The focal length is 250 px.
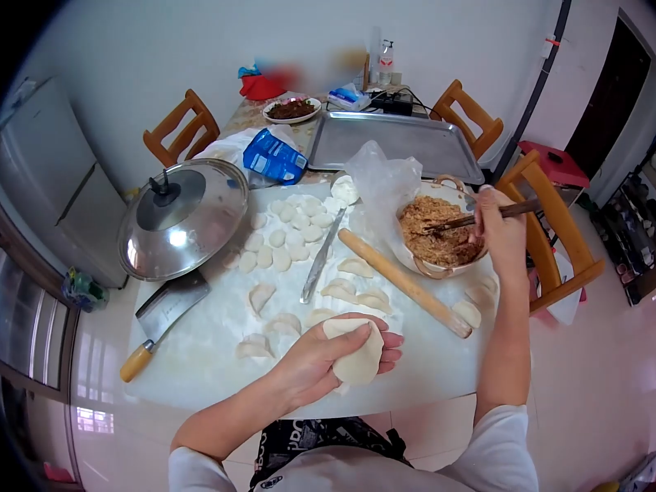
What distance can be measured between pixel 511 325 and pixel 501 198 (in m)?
0.158

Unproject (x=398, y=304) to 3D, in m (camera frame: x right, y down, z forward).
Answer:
(0.114, 0.095, 0.393)

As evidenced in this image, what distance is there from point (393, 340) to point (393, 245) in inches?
6.75

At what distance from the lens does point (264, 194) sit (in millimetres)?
555

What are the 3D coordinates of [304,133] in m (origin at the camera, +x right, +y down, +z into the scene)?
(-0.080, -0.356, 0.745)

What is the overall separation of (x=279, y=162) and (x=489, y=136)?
26.06 inches

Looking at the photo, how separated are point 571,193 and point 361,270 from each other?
1534mm

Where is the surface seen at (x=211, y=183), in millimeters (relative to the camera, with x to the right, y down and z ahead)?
(-223, -119, 435)

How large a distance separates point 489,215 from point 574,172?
1488mm

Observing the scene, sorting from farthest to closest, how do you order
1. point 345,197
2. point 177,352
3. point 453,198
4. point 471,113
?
point 471,113
point 345,197
point 453,198
point 177,352

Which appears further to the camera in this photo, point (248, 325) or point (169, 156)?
point (169, 156)

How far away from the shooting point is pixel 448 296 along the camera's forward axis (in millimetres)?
401

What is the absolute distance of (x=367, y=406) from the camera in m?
0.314

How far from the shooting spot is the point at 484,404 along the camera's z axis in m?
0.261

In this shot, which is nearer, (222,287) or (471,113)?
(222,287)

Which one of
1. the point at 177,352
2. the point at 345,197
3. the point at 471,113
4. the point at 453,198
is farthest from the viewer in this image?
the point at 471,113

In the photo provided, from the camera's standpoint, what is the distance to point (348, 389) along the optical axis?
318 millimetres

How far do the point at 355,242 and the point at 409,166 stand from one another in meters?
0.161

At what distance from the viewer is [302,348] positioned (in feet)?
0.785

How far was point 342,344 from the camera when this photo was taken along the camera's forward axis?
0.236 m

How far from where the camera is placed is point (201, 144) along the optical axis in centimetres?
108.2

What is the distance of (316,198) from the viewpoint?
53.4cm
